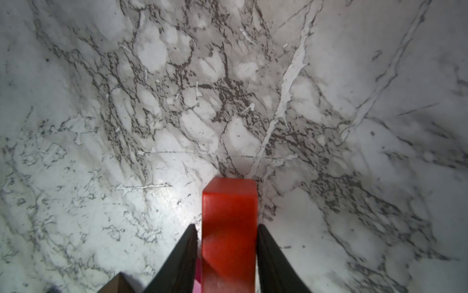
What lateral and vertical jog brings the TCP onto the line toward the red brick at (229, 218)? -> Right: 0.1 inches / up: 0.7 inches
